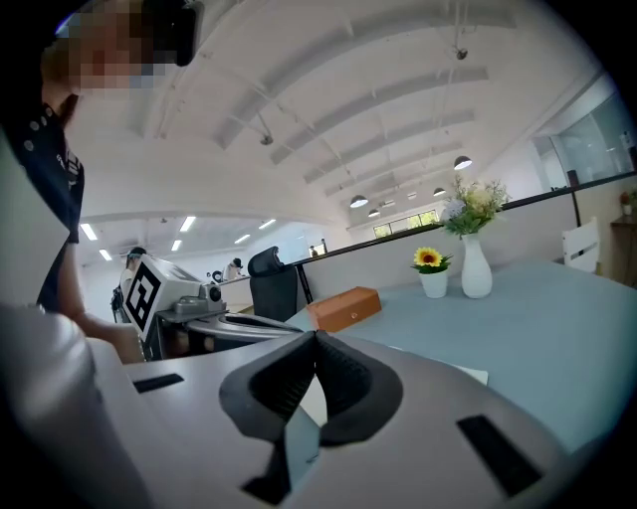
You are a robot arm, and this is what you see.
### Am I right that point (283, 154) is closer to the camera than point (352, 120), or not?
No.

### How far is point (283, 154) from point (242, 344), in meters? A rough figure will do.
4.0 meters.

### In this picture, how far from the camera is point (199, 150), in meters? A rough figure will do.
1.9 meters.

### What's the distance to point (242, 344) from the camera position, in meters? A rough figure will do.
0.1 meters.

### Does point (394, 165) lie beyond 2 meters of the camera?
Yes.

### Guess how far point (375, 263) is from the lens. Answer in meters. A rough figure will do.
0.7 meters.

